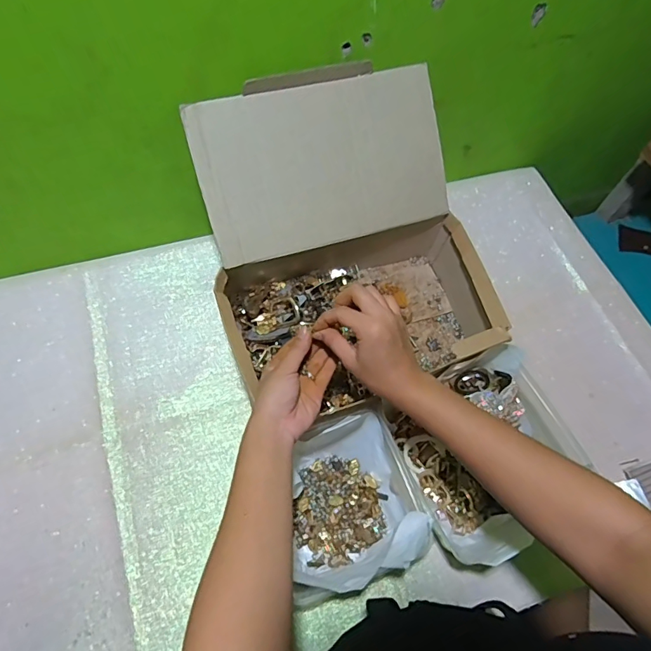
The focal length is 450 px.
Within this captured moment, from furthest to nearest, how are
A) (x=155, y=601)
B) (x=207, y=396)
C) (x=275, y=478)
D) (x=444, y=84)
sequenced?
(x=444, y=84) > (x=207, y=396) > (x=155, y=601) > (x=275, y=478)

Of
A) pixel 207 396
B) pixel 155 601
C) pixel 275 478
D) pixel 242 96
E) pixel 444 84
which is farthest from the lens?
pixel 444 84

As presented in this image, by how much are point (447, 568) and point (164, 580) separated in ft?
1.03

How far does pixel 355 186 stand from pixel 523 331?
335mm

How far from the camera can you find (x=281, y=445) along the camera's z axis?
0.42 metres

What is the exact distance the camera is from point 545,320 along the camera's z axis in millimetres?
689

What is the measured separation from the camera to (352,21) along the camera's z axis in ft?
1.67

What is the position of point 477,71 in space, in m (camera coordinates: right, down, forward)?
(0.217, -0.363, 0.648)

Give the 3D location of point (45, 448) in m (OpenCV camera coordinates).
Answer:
(-0.340, 0.149, 0.550)

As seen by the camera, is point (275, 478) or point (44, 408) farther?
point (44, 408)

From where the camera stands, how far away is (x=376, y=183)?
23.46 inches

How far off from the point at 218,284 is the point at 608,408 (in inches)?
21.54

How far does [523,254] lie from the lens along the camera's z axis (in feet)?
2.44

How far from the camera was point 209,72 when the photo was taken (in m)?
0.51

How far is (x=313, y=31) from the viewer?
0.51 metres

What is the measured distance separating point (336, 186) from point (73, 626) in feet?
1.88

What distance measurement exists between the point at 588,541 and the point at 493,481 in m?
0.08

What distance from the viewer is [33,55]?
0.43 metres

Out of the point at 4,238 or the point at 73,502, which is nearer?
the point at 73,502

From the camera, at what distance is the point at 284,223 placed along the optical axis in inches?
22.68

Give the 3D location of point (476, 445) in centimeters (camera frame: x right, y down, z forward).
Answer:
(13.0, 10.3, 38.9)

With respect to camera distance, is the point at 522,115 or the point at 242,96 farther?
the point at 522,115

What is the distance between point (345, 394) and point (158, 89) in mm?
403
